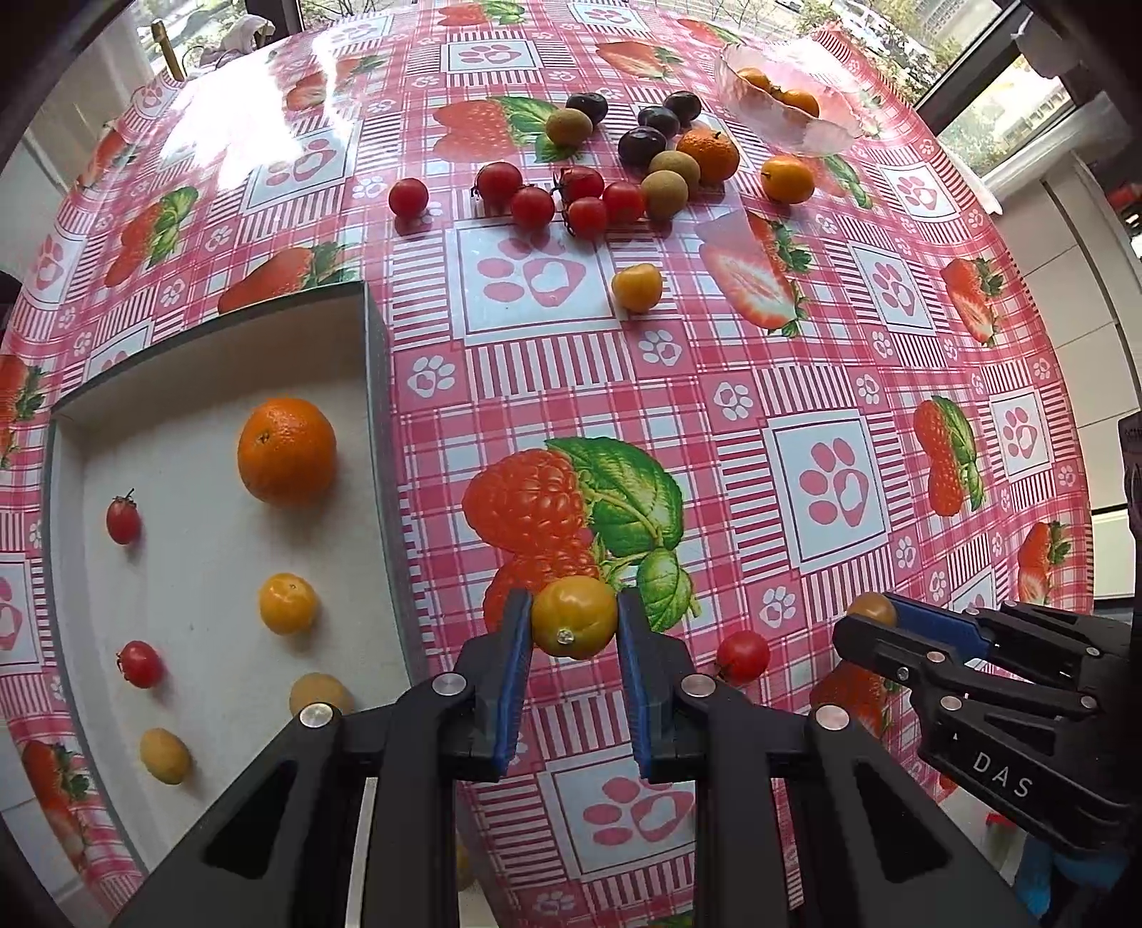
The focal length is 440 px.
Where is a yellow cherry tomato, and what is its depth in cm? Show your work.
Position in the image: (572, 610)
Edges: (574, 576), (574, 658)
Span in the image = 658 - 576 = 82 px
Actual span ≈ 2.2 cm
Distance = focal length × actual span / span in the image = 440 × 2.2 / 82 = 11.8 cm
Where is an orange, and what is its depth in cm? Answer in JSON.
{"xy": [287, 446], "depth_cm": 12.2}
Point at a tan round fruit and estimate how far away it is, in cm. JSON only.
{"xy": [315, 687], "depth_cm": 12.2}
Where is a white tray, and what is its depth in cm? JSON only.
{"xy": [330, 327], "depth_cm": 14.7}
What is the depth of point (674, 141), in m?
0.210
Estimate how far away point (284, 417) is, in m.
0.123
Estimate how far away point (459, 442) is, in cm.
16.5
